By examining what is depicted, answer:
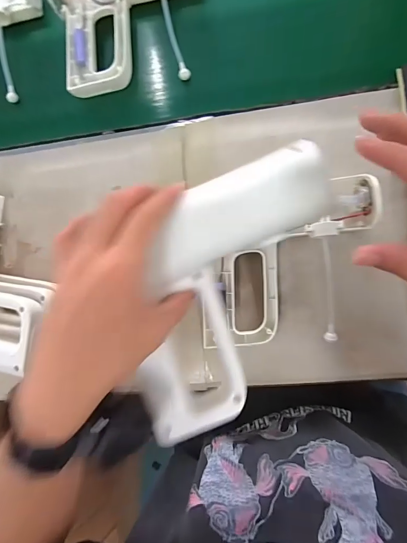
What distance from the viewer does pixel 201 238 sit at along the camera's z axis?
0.25 m

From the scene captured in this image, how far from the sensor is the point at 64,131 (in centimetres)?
51.0

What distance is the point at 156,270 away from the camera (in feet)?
0.75

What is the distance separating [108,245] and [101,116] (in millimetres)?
376

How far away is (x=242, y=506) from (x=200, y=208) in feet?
0.90

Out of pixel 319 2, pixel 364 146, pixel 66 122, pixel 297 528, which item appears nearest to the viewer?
pixel 364 146

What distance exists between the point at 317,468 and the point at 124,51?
0.55 m

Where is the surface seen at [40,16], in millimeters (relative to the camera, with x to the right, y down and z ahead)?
(-248, -388, 471)

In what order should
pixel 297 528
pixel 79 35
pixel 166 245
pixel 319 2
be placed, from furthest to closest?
pixel 319 2 → pixel 79 35 → pixel 297 528 → pixel 166 245

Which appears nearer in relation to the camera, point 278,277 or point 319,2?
point 278,277

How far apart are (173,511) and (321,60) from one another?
1.18 meters

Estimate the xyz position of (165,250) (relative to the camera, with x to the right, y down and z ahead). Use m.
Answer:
(-0.028, -0.016, 0.234)

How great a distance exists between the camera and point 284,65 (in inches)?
41.44

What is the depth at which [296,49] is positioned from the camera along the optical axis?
100.1cm

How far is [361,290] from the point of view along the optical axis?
0.40 m

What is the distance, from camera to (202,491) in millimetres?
332

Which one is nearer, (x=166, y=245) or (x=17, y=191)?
(x=166, y=245)

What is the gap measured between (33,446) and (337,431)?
31.2 centimetres

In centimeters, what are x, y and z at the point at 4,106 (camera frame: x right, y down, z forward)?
(-30.5, -25.2, 48.1)

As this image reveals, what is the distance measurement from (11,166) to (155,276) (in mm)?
350

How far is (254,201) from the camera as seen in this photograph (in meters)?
0.25

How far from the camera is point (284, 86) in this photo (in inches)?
43.11

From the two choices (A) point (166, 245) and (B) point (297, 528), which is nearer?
(A) point (166, 245)
